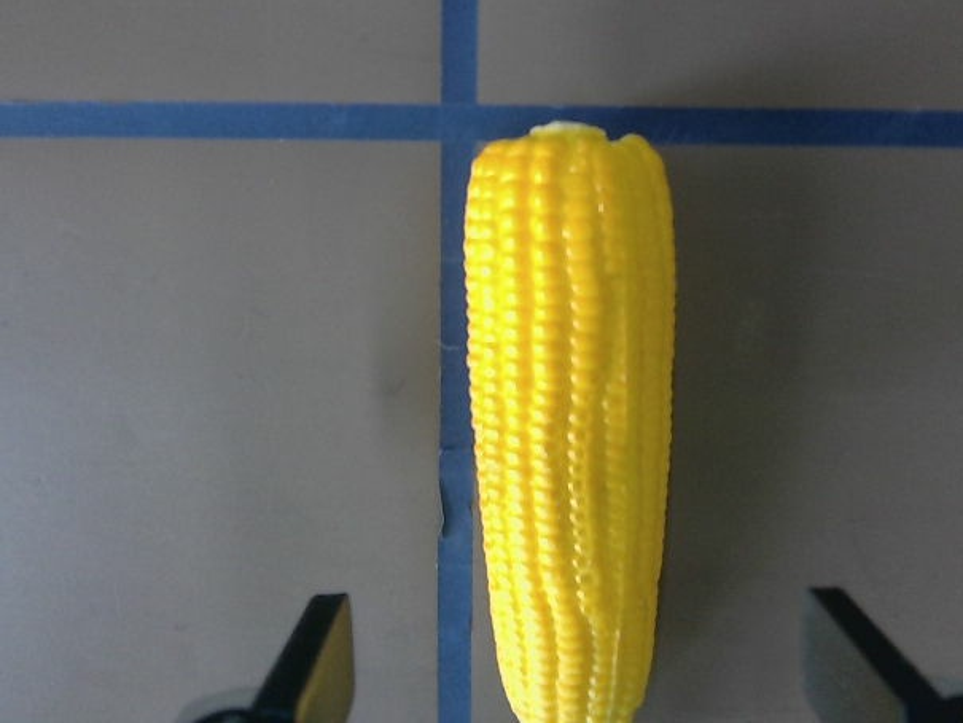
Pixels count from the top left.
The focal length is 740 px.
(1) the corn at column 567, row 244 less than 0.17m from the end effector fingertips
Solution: Yep
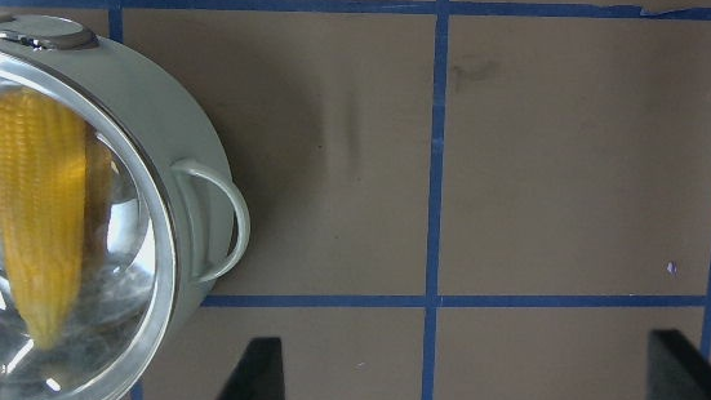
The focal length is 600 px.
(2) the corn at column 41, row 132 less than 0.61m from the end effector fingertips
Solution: Yep
